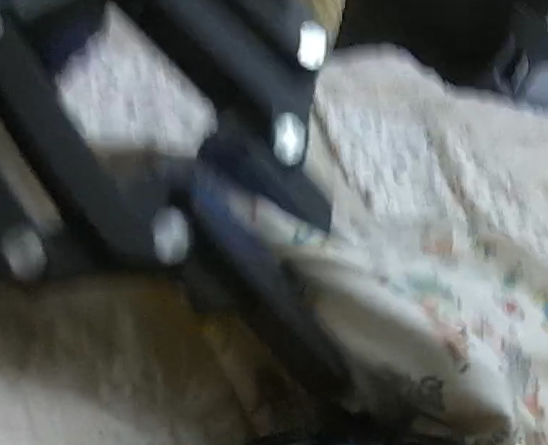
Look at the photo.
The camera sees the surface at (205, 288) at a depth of 5 inches.
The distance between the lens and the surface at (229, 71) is 6 inches.
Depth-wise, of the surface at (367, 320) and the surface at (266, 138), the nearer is the surface at (367, 320).
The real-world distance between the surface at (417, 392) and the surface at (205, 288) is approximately 2 inches.
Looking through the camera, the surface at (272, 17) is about 6 inches away.
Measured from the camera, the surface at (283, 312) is 5 inches away.
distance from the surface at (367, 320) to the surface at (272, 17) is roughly 4 inches
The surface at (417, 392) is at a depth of 5 inches.
